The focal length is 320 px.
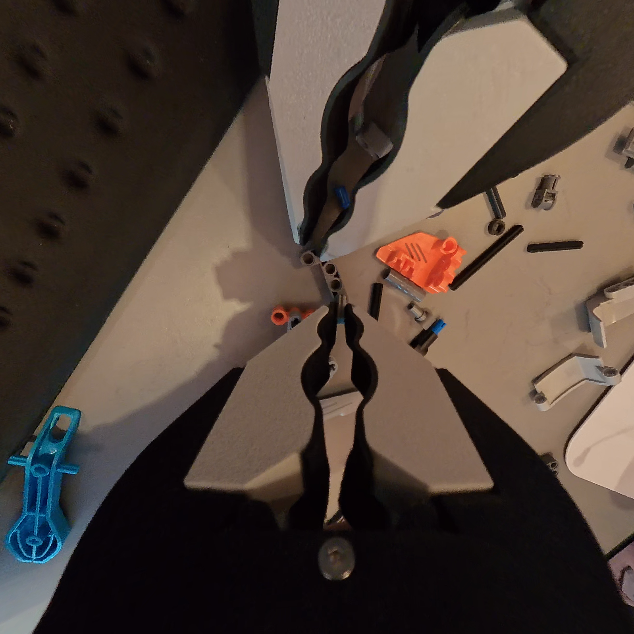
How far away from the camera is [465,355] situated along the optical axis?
185mm

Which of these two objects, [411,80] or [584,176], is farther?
[584,176]

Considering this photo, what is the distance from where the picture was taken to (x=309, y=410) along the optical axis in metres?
0.079

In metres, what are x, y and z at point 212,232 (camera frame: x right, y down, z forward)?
(-0.046, -0.037, 0.153)

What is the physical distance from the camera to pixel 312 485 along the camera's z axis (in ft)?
0.637

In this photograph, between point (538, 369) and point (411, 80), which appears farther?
point (538, 369)

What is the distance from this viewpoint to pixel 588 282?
0.586ft

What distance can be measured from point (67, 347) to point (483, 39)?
7.03 inches

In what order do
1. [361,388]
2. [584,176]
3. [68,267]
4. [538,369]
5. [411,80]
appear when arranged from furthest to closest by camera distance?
[538,369] > [584,176] > [68,267] > [361,388] > [411,80]

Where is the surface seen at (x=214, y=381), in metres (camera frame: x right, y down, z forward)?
(-0.053, 0.036, 0.173)

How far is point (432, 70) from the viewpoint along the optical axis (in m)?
0.075

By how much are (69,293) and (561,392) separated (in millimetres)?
273

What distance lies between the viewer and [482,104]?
2.92 inches

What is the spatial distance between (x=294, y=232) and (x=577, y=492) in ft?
0.953

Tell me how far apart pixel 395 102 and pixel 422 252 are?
0.067m

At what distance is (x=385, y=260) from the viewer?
0.160m

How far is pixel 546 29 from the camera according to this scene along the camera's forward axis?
0.203 ft

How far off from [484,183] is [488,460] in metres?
0.070

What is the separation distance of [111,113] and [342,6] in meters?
0.087

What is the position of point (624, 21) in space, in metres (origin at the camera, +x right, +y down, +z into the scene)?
(0.054, -0.052, 0.056)

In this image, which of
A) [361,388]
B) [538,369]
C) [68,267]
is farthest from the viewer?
[538,369]

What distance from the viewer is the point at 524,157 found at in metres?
0.077

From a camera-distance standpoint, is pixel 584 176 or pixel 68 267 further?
pixel 584 176
